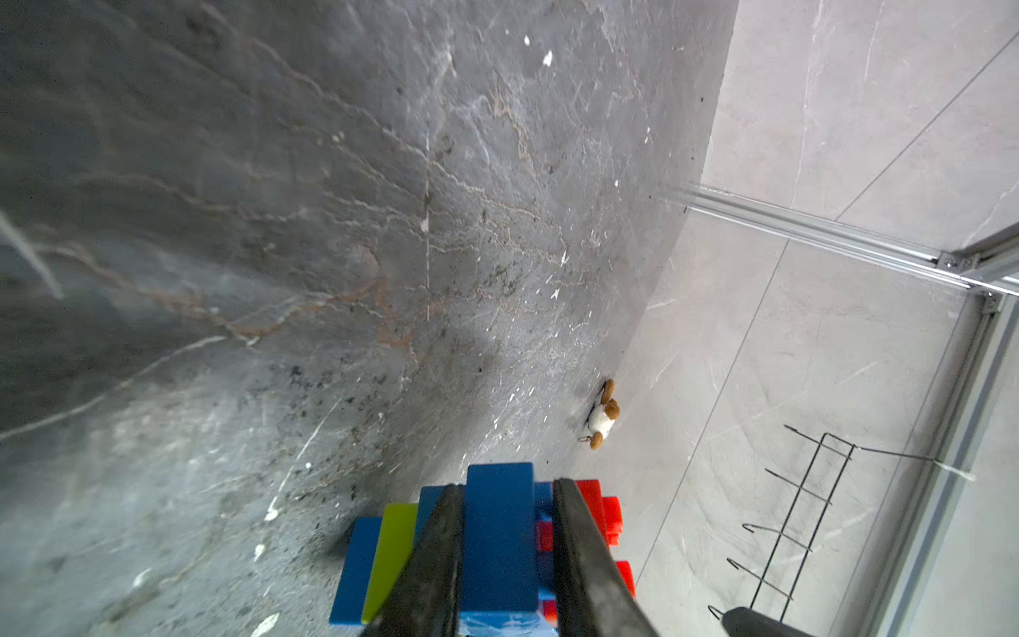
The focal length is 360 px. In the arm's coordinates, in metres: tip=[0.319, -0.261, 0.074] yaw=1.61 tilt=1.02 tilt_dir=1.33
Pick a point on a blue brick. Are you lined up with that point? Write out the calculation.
Blue brick: at (500, 529)
Spot straight below the gripper: (508, 506)
Error right in the picture: about -0.006 m
Error up in the picture: about 0.004 m
Picture right, in the arm's axes = (cos(yaw), sin(yaw)) = (cos(1.61), sin(1.61)) = (-0.039, 0.999)
Picture up, in the arm's axes = (-sin(yaw), cos(yaw)) = (-0.999, -0.039)
Move = error right * picture right + error up * picture up = -0.006 * (-0.039, 0.999) + 0.004 * (-0.999, -0.039) = (-0.004, -0.006) m
Target = tip + move = (0.319, -0.261) + (-0.004, -0.006) = (0.315, -0.267) m
Distance to move = sqrt((-0.004)^2 + (-0.006)^2) = 0.007 m
Lined up (within 0.02 m)? 0.007 < 0.02, so yes
